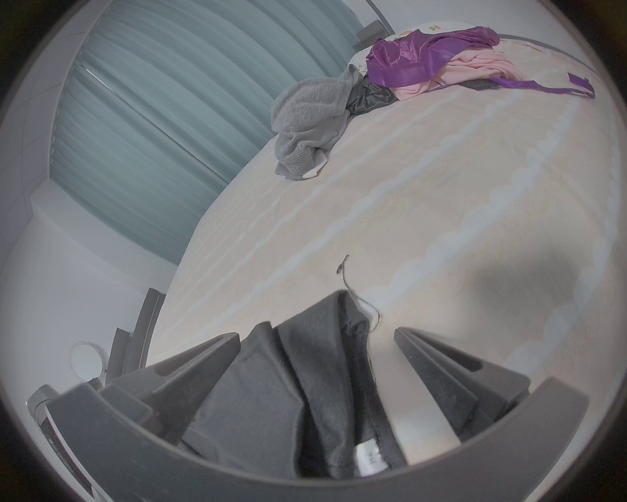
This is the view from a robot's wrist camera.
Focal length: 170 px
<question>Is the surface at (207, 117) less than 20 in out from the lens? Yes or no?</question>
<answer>no</answer>
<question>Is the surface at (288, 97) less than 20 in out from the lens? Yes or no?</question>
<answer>yes</answer>
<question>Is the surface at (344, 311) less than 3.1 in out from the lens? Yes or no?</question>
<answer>no</answer>
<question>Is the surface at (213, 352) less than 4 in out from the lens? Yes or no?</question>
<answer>yes</answer>
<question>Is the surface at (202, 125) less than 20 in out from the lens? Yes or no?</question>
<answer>no</answer>
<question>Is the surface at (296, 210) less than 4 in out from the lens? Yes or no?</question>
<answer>no</answer>
